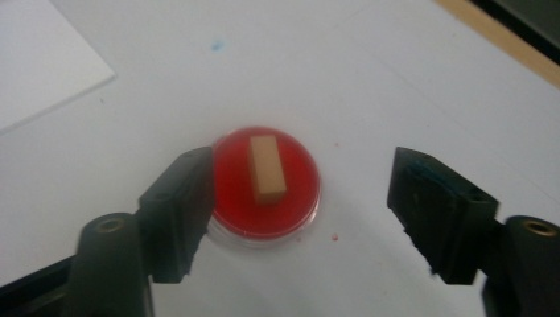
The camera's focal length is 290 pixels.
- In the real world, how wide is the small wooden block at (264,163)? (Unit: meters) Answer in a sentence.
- The real-world width of the small wooden block at (264,163) is close to 0.017 m.
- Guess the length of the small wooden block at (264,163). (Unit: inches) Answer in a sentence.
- At its longest, the small wooden block at (264,163) measures roughly 1.5 in.
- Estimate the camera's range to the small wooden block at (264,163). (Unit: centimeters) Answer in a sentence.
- Relative to the camera, the small wooden block at (264,163) sits at a depth of 16.3 cm.
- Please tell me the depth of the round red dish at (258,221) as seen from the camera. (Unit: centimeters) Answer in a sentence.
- Looking through the camera, the round red dish at (258,221) is about 16.9 cm away.
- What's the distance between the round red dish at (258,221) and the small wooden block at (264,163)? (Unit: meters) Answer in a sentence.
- The small wooden block at (264,163) lies at a distance from the round red dish at (258,221) of about 0.035 m.
